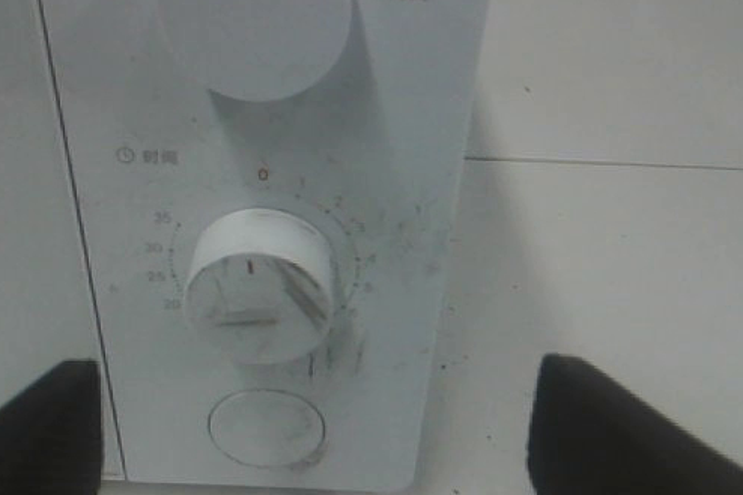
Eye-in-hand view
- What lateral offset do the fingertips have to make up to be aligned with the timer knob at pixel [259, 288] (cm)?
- Looks like 1.3 cm left.
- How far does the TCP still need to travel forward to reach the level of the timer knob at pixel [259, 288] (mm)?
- 60 mm more.
